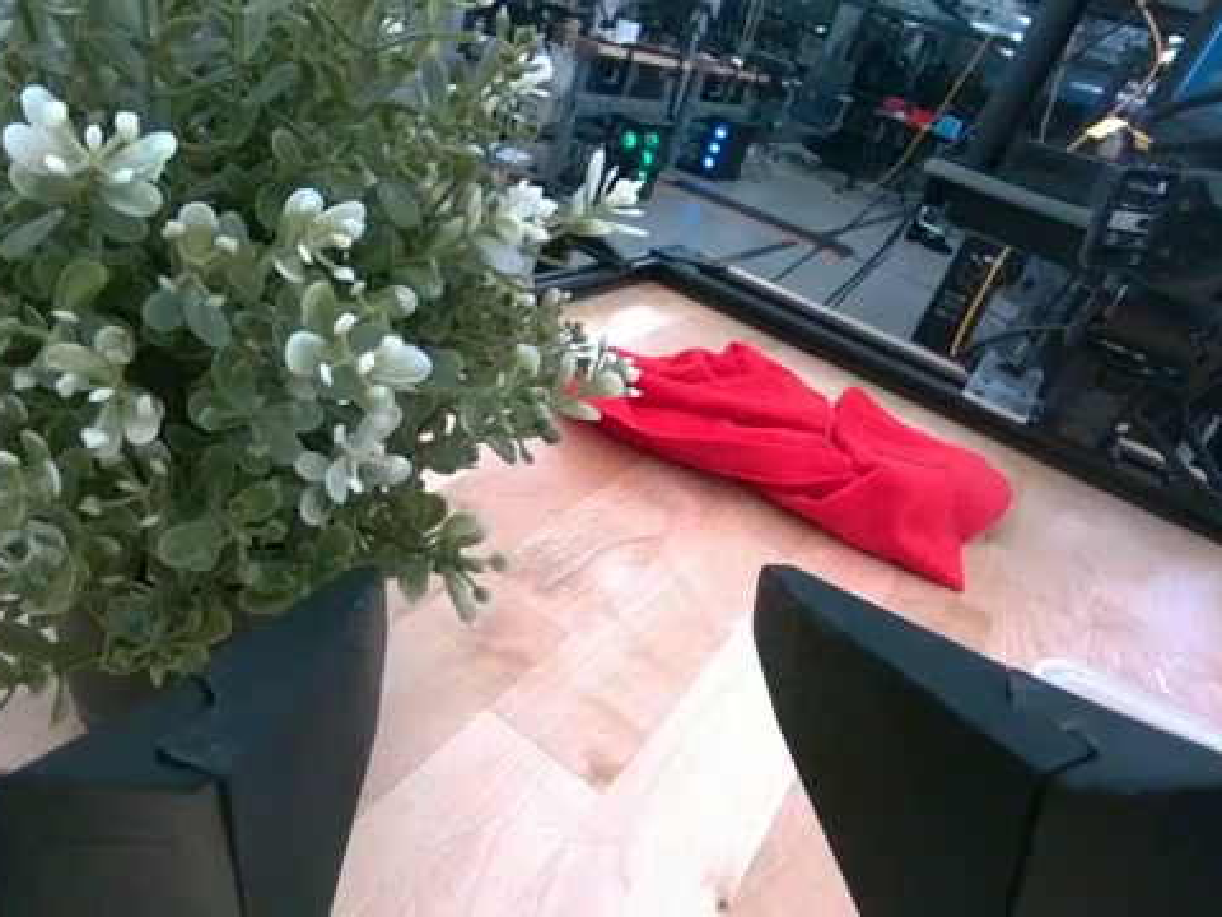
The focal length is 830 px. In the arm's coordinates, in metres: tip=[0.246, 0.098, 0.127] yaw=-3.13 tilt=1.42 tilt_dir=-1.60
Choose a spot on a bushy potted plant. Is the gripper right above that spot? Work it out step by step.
Bushy potted plant: at (108, 276)
Spot straight below the gripper: below the picture
Offset right in the picture ~ -0.069 m
Offset up in the picture ~ 0.018 m
Picture right, in the arm's axes = (cos(yaw), sin(yaw)) = (cos(-3.13), sin(-3.13)) = (-1.000, -0.012)
Picture up, in the arm's axes = (-sin(yaw), cos(yaw)) = (0.012, -1.000)
Move = offset right * picture right + offset up * picture up = -0.069 * (-1.000, -0.012) + 0.018 * (0.012, -1.000) = (0.069, -0.017) m
New position = tip + move = (0.246, 0.098) + (0.069, -0.017) = (0.315, 0.081) m
Length of the move = sqrt(0.069**2 + (-0.017)**2) = 0.071 m
Lined up (within 0.02 m)? 0.071 >= 0.02, so no
